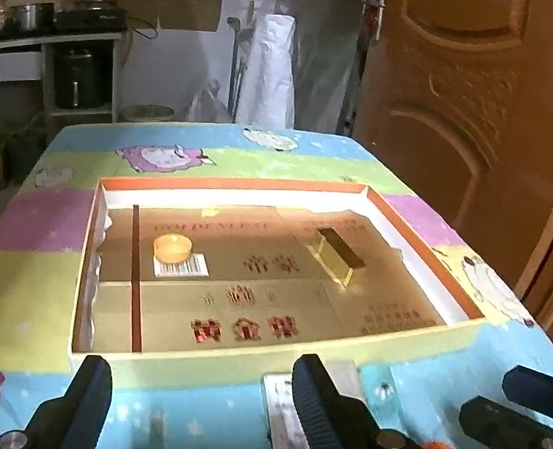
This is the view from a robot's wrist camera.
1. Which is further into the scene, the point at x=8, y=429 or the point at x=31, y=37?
It's the point at x=31, y=37.
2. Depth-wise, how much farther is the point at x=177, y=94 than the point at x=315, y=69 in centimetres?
Estimated 33.6 cm.
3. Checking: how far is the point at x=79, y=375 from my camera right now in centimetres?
The depth is 9.3 cm.
